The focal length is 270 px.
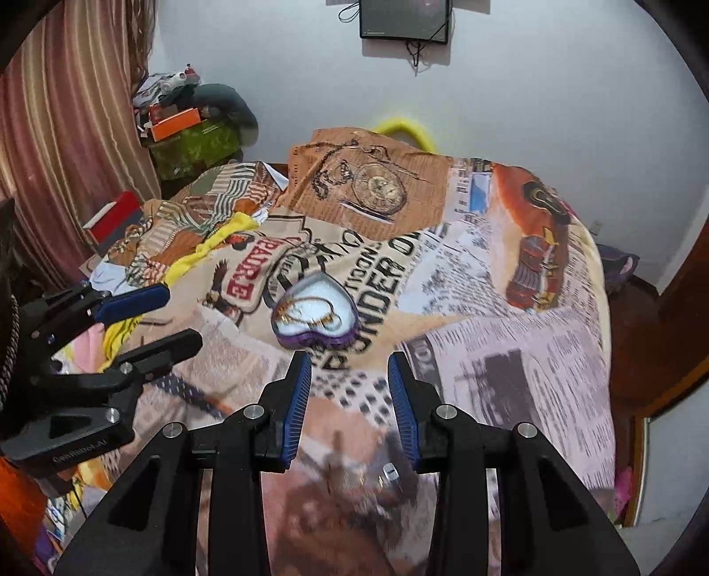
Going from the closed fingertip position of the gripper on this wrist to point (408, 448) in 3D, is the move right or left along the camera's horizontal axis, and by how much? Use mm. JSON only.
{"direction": "right", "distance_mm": 18}

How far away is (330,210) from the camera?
0.545 m

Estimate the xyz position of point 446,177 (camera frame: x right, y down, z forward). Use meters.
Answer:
(0.264, -0.305, 0.645)

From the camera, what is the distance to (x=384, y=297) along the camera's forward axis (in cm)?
35.0

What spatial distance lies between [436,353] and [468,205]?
1.549 feet

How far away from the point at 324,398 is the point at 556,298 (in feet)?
1.302

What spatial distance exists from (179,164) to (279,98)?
2.265 ft

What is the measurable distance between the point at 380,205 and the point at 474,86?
95.0cm

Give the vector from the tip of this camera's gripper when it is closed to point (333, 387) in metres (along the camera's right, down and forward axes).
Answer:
(-0.013, 0.051, 0.114)

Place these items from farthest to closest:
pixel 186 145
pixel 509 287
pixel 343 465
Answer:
pixel 186 145
pixel 509 287
pixel 343 465

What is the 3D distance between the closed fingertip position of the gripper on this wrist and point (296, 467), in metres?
0.123

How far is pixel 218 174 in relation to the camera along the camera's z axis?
38.74 inches

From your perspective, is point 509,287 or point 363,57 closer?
point 509,287

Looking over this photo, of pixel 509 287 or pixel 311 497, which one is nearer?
pixel 311 497

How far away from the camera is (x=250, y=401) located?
0.261 m

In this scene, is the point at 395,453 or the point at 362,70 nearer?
the point at 395,453

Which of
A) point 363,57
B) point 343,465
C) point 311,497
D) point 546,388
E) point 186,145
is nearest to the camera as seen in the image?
point 311,497

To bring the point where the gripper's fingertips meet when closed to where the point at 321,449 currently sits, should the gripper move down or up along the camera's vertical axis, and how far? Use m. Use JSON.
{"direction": "down", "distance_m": 0.091}

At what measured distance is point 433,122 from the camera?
1095 mm

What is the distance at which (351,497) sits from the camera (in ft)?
0.541

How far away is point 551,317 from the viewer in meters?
0.304

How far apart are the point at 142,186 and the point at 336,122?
128.4 cm

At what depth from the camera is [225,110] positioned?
1.191 meters

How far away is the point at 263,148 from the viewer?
1.531 meters

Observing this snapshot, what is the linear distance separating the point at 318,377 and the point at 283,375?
40 millimetres

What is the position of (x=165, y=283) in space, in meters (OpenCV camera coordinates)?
(-0.358, -0.020, 0.459)

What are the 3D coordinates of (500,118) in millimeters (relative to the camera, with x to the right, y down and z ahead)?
(722, -813, 933)
